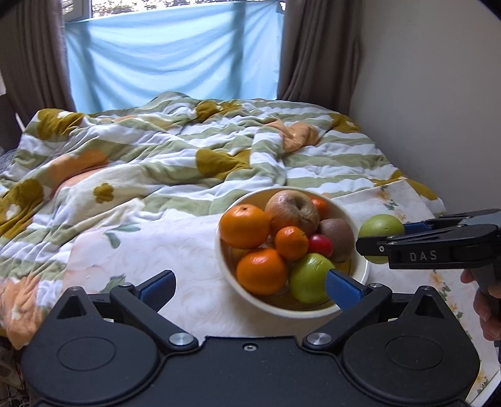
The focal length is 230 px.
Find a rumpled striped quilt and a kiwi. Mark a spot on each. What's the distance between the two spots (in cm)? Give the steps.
Rumpled striped quilt: at (157, 150), depth ≈ 70.8 cm
Kiwi: at (338, 235), depth ≈ 27.1 cm
Difference across the image ≈ 48.3 cm
Depth difference = 70.8 − 27.1 = 43.7 cm
Distance = √(difference across the image² + depth difference²) = √(48.3² + 43.7²) = 65.1 cm
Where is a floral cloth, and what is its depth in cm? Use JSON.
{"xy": [175, 250], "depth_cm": 29.2}
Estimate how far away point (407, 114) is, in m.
0.780
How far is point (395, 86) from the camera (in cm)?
79.6
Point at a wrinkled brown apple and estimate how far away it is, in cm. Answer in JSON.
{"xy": [293, 211], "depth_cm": 26.1}
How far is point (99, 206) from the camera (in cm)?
55.1
